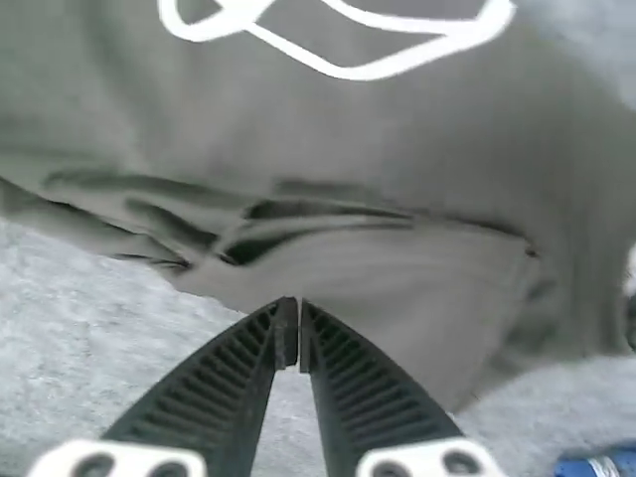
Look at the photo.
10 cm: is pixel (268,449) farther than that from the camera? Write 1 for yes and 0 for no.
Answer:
1
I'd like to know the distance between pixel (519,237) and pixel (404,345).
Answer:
6 cm
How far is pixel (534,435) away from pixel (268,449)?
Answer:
14 cm
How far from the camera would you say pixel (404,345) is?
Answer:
19 cm
